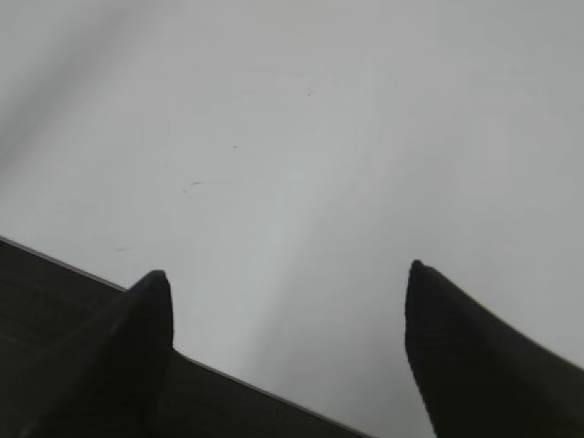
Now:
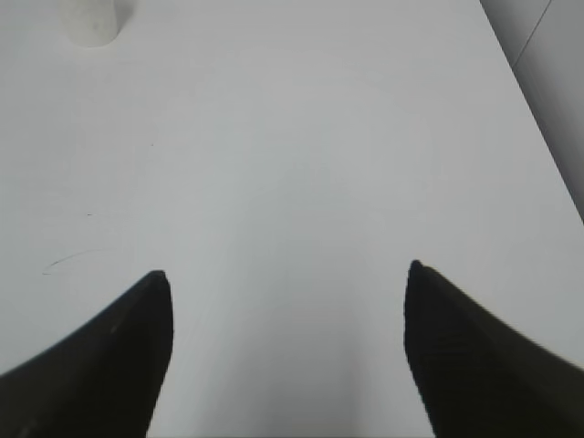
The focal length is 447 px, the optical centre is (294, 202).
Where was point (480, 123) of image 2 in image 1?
out of view
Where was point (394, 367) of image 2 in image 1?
hidden
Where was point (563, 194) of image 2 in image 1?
out of view
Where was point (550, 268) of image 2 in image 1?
out of view
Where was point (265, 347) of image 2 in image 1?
[361, 338]
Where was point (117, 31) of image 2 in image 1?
out of view
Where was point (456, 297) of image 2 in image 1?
on the gripper
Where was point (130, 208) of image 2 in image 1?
[270, 155]
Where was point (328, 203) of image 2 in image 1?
[472, 212]
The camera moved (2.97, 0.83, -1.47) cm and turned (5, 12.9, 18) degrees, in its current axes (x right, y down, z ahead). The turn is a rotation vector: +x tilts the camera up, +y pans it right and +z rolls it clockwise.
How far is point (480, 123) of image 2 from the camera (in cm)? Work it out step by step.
In image 1: out of view, so can't triangulate
Depth ≈ 47.4 cm
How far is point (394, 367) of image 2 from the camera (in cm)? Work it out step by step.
In image 1: hidden, so can't triangulate
Depth ≈ 31.7 cm
